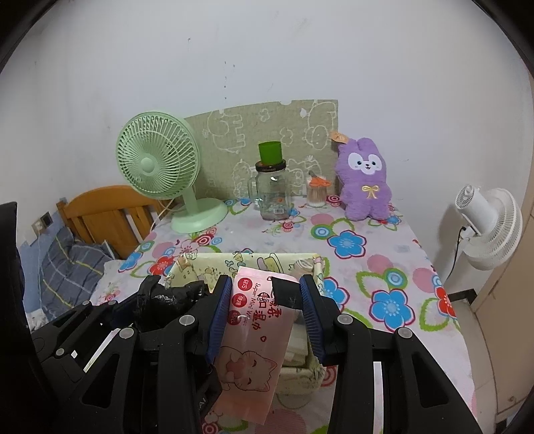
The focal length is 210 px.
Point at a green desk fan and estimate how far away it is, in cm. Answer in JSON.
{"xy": [158, 157], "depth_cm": 36.1}
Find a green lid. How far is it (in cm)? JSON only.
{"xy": [269, 150], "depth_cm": 42.7}
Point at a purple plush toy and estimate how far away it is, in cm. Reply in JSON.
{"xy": [360, 166], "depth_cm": 44.3}
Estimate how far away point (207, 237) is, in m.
0.489
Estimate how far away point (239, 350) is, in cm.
9.8
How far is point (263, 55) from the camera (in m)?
0.398
